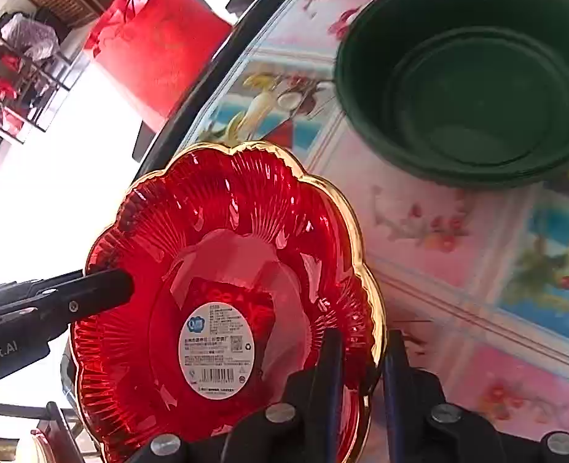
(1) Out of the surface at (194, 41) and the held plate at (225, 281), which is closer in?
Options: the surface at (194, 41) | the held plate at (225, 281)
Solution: the held plate at (225, 281)
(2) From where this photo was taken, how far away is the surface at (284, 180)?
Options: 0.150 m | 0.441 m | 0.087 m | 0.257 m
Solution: 0.150 m
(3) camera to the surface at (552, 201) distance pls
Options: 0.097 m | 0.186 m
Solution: 0.186 m
